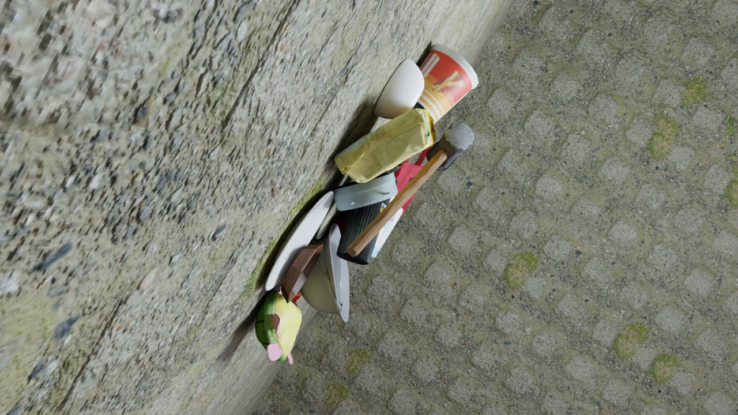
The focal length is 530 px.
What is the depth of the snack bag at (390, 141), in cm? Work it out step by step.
Edges: (341, 173), (433, 120)
Physical size parallel to the image plane ≈ 18.5 cm
Size in pixels = √((433 − 341)² + (173 − 120)²) = 106 px
Distance = focal length × physical size / size in pixels = 530 × 18.5 / 106 = 92.5 cm
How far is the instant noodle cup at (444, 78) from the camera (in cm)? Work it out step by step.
Edges: (418, 103), (466, 60)
Physical size parallel to the image plane ≈ 13.3 cm
Size in pixels = √((466 − 418)² + (103 − 60)²) = 64 px
Distance = focal length × physical size / size in pixels = 530 × 13.3 / 64 = 110.1 cm
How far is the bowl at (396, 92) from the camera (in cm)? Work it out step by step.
Edges: (414, 62), (380, 117)
Physical size parallel to the image plane ≈ 11.5 cm
Size in pixels = √((414 − 380)² + (117 − 62)²) = 65 px
Distance = focal length × physical size / size in pixels = 530 × 11.5 / 65 = 93.8 cm
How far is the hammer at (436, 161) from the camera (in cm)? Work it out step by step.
Edges: (469, 126), (346, 250)
Physical size parallel to the image plane ≈ 30.6 cm
Size in pixels = √((469 − 346)² + (250 − 126)²) = 175 px
Distance = focal length × physical size / size in pixels = 530 × 30.6 / 175 = 92.7 cm
